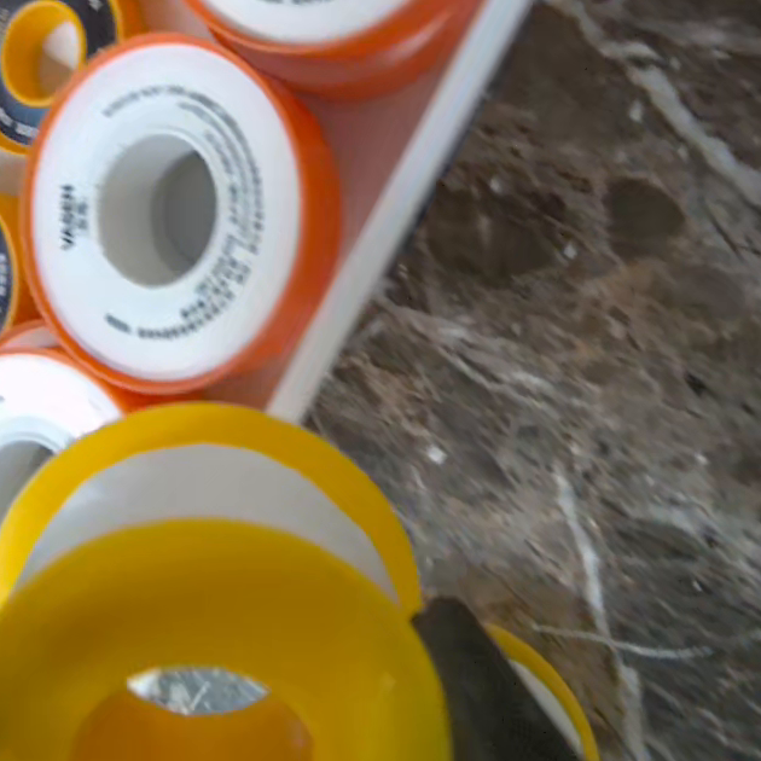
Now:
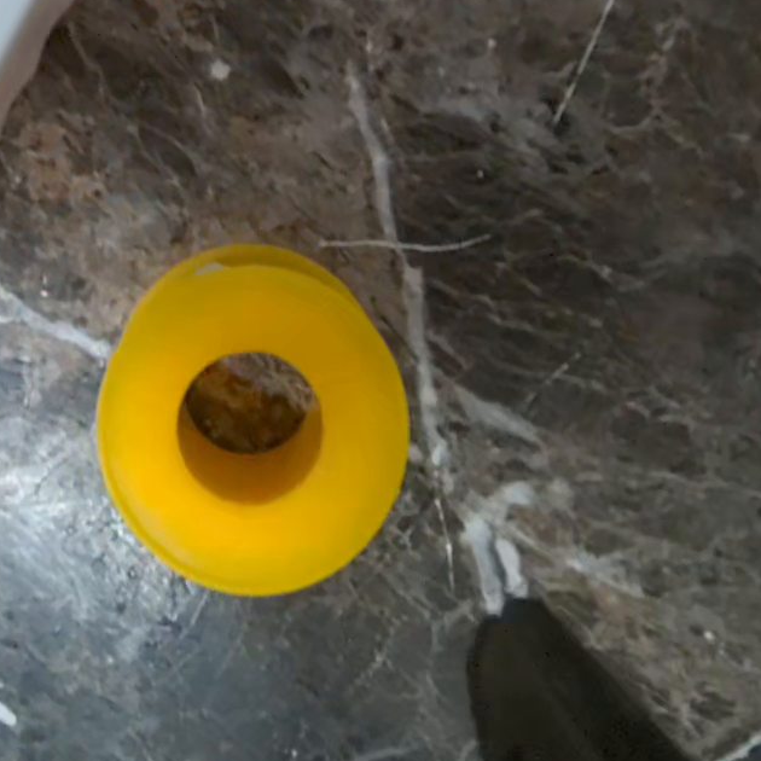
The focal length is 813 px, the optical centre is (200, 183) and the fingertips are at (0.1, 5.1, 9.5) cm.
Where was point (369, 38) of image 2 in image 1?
[574, 441]
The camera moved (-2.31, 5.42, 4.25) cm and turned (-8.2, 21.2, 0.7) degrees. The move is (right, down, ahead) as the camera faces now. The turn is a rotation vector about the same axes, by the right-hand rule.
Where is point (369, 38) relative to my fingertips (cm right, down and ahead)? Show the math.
In image 1: (574, 441)
Lens distortion: small, but non-square pixels can throw off triangulation
Depth by eye ≈ 16.9 cm
Right of the camera ≈ 3.5 cm
Down from the camera ≈ -2.8 cm
From the fingertips = (right, down, depth) - fingertips = (3.5, -2.8, 16.9) - (0.1, 5.1, 9.5) = (3.4, -7.9, 7.4) cm
Between the fingers? no
